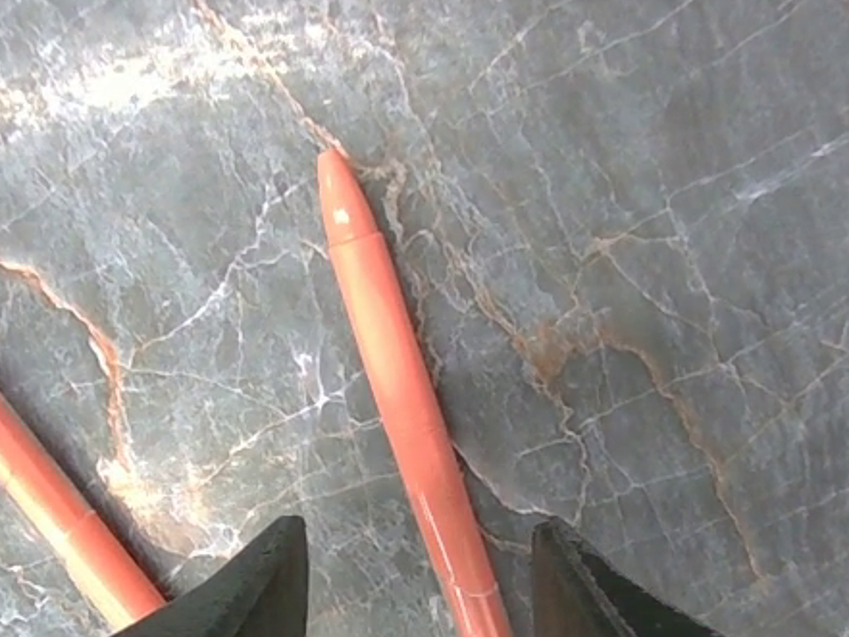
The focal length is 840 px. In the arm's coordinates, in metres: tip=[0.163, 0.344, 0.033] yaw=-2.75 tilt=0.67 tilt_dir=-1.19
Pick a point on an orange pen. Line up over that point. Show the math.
Orange pen: at (422, 455)
Where the gripper would land: (420, 498)
Gap right in the image: about 0.000 m
Gap up in the image: about 0.009 m
Image right, in the arm's axes = (cos(yaw), sin(yaw)) = (cos(-2.75), sin(-2.75)) = (-0.924, -0.382)
Image up, in the arm's axes = (-sin(yaw), cos(yaw)) = (0.382, -0.924)
Move = gap right * image right + gap up * image up = 0.000 * (-0.924, -0.382) + 0.009 * (0.382, -0.924) = (0.003, -0.008) m
Goal = tip + move = (0.163, 0.344) + (0.003, -0.008) = (0.166, 0.336) m
Distance to move = sqrt(0.003^2 + (-0.008)^2) = 0.009 m
Lined up before the move (within 0.02 m)? 0.009 < 0.02, so yes
